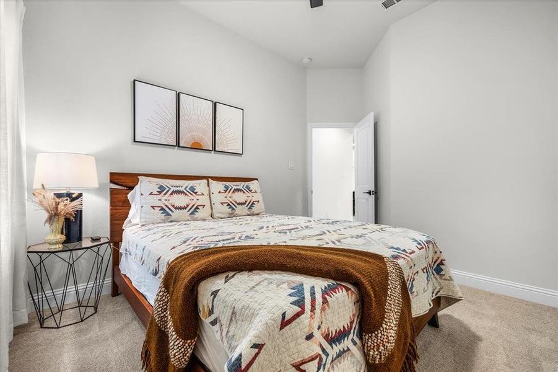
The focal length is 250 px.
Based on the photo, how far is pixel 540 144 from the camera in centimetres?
217

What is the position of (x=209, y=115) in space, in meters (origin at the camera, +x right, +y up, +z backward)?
(-0.84, 0.84, -3.00)

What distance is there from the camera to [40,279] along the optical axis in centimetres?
180

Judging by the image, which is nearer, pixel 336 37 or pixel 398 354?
pixel 398 354

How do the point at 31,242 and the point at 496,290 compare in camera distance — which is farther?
the point at 496,290

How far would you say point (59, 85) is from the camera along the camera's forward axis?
2078 mm

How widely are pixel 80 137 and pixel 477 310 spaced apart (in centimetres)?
361

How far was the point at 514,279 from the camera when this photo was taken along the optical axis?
2299mm

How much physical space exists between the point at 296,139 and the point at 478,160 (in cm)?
240

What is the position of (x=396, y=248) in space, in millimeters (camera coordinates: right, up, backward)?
(606, -321, -1296)

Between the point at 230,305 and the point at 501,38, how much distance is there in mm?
3263

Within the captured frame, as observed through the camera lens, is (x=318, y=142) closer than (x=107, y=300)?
No

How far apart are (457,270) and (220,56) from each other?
12.0ft

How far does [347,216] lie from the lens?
5.95 m

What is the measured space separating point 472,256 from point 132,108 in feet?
12.1

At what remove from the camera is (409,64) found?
302 centimetres

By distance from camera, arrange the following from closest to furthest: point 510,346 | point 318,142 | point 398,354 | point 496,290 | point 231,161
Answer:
point 398,354, point 510,346, point 496,290, point 231,161, point 318,142

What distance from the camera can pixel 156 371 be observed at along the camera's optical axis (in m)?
0.96

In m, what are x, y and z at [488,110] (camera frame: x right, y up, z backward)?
(2.03, 0.73, -2.44)

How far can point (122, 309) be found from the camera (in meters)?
2.01

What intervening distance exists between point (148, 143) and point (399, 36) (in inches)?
126

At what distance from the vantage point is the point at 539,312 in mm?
2004

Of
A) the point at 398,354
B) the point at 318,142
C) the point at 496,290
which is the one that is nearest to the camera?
the point at 398,354
